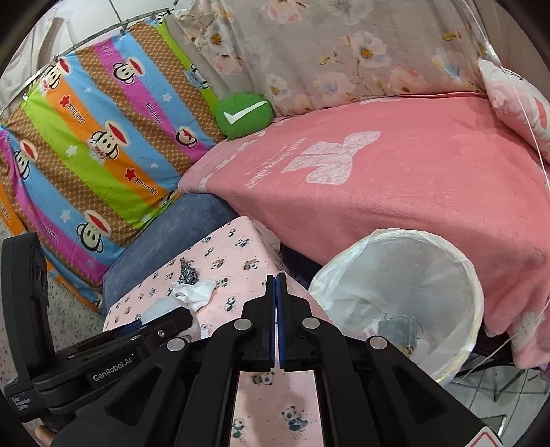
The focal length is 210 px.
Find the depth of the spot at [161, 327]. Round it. around 5 inches
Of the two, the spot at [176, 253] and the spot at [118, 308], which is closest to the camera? the spot at [118, 308]
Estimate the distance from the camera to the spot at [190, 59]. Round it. around 36 inches
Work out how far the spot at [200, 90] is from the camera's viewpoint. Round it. around 41 inches
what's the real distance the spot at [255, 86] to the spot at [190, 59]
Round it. around 18 inches
